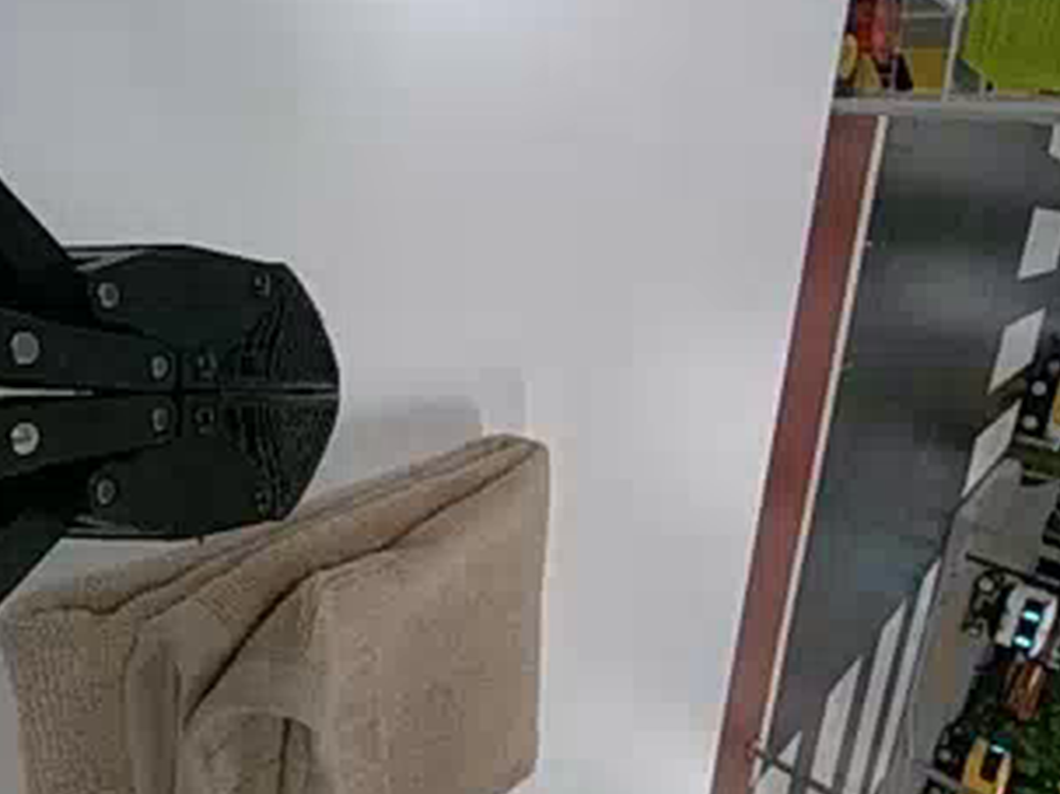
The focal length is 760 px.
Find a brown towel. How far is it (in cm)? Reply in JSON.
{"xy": [285, 669], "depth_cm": 24.4}
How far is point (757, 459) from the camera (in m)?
0.627
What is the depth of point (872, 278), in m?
3.242
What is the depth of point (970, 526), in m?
6.242
